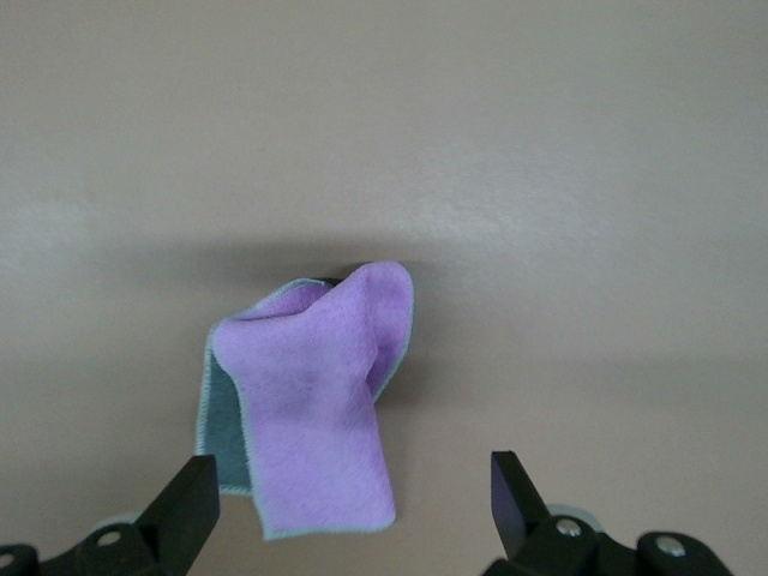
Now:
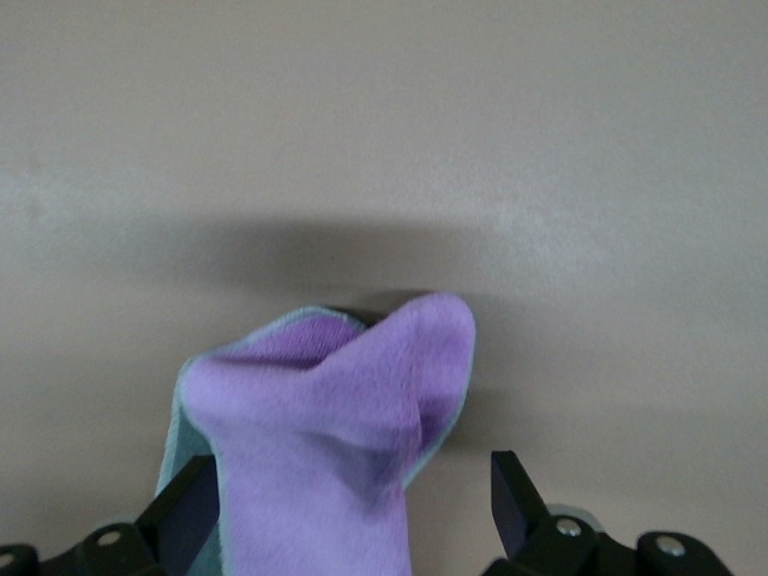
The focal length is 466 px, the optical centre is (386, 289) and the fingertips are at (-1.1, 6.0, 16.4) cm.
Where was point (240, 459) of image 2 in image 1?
[257, 389]
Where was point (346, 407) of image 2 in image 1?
[327, 332]
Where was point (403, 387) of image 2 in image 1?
[362, 317]
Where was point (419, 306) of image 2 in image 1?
[369, 267]
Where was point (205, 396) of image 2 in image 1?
[231, 343]
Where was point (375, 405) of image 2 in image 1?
[345, 329]
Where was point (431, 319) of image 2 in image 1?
[377, 275]
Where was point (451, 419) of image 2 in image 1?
[402, 349]
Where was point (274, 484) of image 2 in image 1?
[282, 405]
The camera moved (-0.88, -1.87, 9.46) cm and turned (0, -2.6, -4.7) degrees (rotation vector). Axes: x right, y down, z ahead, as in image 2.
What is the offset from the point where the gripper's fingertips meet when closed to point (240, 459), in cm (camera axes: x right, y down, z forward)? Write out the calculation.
Match in image 1: (257, 389)
Lens distortion: small
With the camera's turn undone = (257, 389) rotated by (0, 2.6, 4.7) degrees = (272, 378)
Parallax in y = 378 - 459 = -81 px
Pixels from centre = 378 - 289 = 89 px
Depth = (focal length * move down - pixels from centre * move ahead) / parallax = (466 * (-1.87) - 89 * 9.46) / (-81) = (-871.42 - 841.94) / (-81) = -1713.36 / (-81) = 21.2 cm
Right of the camera = (x - centre x) * depth / focal length = (240 - 386) * 21.2 / 466 = -6.6 cm
Down from the camera = (y - centre y) * depth / focal length = (459 - 289) * 21.2 / 466 = 7.7 cm
Offset = (right, down, depth) - fingertips = (-6.6, 7.7, 21.2) - (-1.1, 6.0, 16.4) = (-5.5, 1.7, 4.8) cm
If I closed now, would that point be between the fingertips? no
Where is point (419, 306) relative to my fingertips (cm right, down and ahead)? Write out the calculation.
Match in image 1: (369, 267)
Lens distortion: small
With the camera's turn undone = (369, 267) rotated by (0, 2.6, 4.7) degrees = (392, 267)
Parallax in y = 267 - 306 = -39 px
Pixels from centre = 267 - 289 = -22 px
Depth = (focal length * move down - pixels from centre * move ahead) / parallax = (466 * (-1.87) - (-22) * 9.46) / (-39) = (-871.42 - (-208.12)) / (-39) = -663.3 / (-39) = 17.0 cm
Right of the camera = (x - centre x) * depth / focal length = (419 - 386) * 17.0 / 466 = 1.2 cm
Down from the camera = (y - centre y) * depth / focal length = (306 - 289) * 17.0 / 466 = 0.6 cm
Offset = (right, down, depth) - fingertips = (1.2, 0.6, 17.0) - (-1.1, 6.0, 16.4) = (2.3, -5.4, 0.6) cm
If I closed now, would that point be between the fingertips? no
